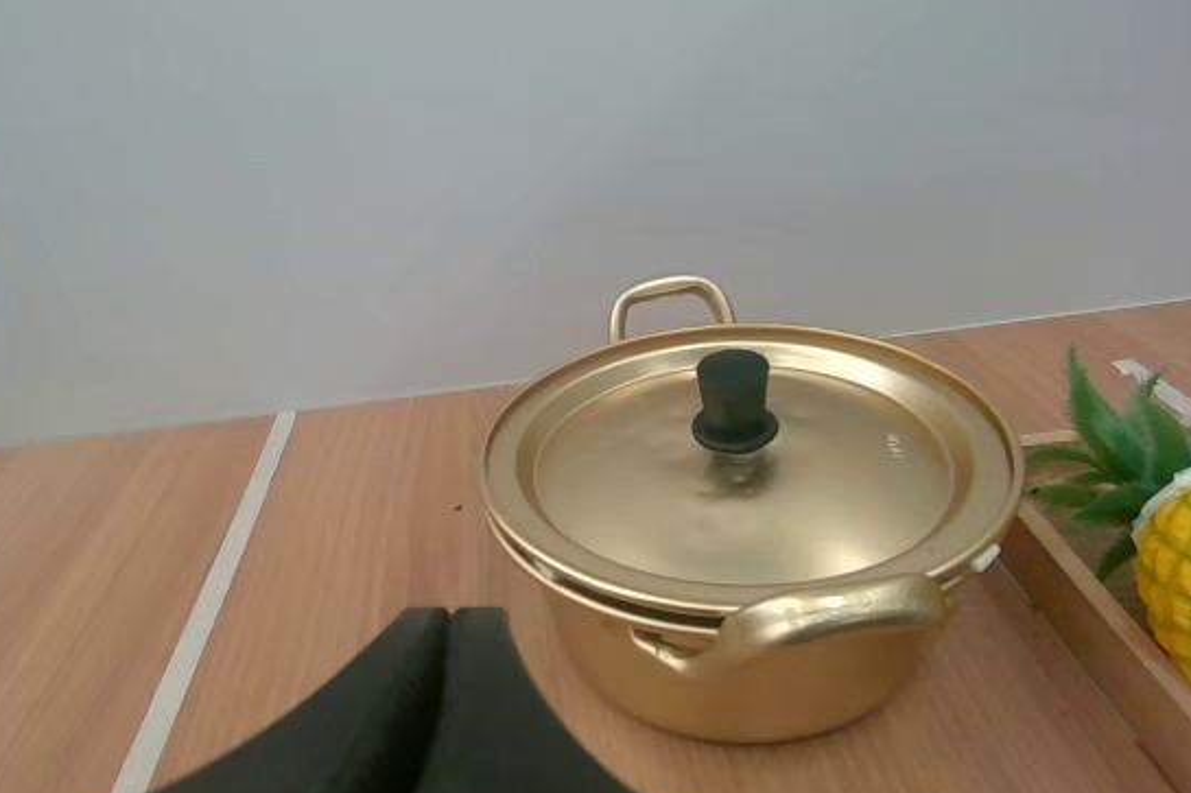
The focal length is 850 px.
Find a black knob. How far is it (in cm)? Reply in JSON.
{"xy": [735, 422], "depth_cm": 26.9}
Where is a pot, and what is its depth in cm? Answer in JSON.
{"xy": [744, 510], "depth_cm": 25.0}
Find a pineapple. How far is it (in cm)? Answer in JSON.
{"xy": [1144, 475], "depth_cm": 27.3}
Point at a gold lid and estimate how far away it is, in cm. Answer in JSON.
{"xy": [890, 470], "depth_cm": 25.8}
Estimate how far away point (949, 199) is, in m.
0.445
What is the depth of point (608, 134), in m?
0.421
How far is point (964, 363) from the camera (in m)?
0.454
